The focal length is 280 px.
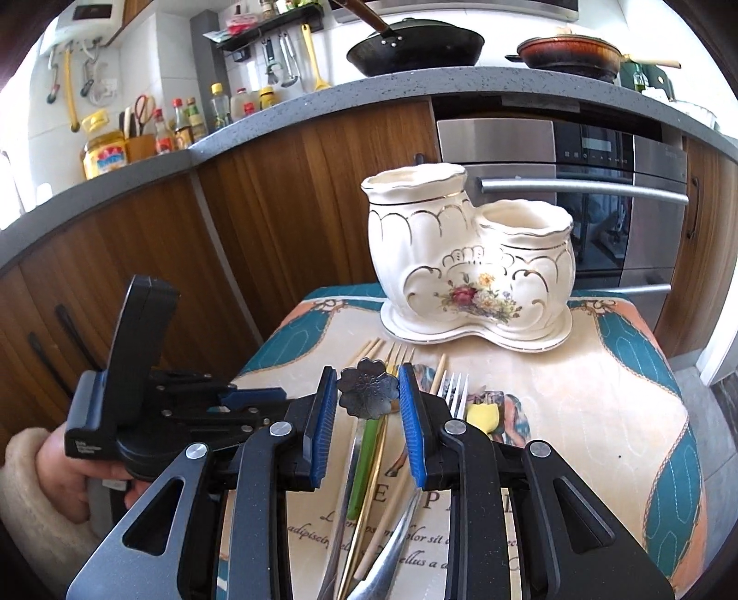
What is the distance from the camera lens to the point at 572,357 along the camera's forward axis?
0.201 m

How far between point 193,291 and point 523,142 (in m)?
0.649

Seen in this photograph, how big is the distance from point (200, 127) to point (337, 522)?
1052 mm

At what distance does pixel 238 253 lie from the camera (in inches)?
21.94

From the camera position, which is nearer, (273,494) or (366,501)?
(273,494)

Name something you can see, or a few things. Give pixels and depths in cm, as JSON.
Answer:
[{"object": "white double ceramic holder", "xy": [470, 258], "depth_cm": 19.5}, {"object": "oven", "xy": [599, 194], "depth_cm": 32.6}]

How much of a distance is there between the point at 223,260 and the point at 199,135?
525 millimetres

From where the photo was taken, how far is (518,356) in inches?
8.75

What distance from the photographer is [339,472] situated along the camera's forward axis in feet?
0.560

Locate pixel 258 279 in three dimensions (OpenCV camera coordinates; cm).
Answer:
(-24.1, -5.7, 58.6)

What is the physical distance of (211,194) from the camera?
48.7cm

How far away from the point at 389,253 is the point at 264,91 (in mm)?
983

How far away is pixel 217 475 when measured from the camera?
0.203 feet

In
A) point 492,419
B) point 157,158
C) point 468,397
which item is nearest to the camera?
point 492,419

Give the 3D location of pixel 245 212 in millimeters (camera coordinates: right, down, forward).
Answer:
(-245, -182, 501)

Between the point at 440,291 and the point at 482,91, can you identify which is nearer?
the point at 440,291

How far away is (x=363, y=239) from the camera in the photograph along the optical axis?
0.500 metres

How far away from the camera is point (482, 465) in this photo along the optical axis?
0.061m
